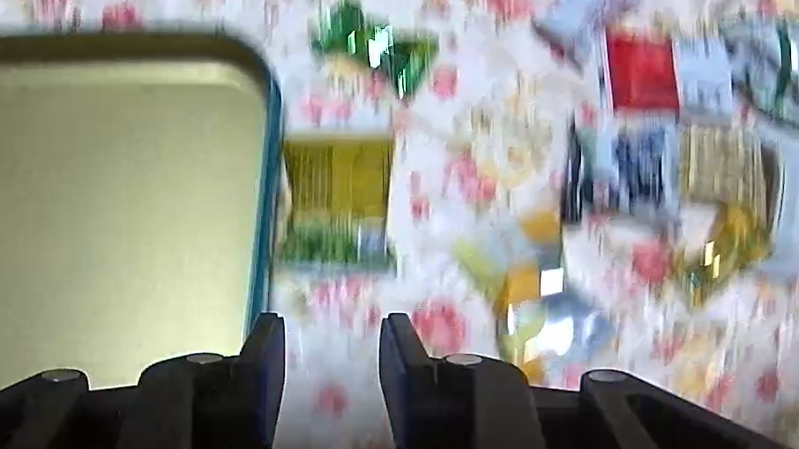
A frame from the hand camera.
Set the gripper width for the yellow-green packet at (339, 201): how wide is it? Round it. 0.04 m
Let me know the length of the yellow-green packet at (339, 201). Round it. 0.06 m
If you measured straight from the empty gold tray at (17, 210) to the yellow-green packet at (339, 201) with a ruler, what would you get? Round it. 0.16 m
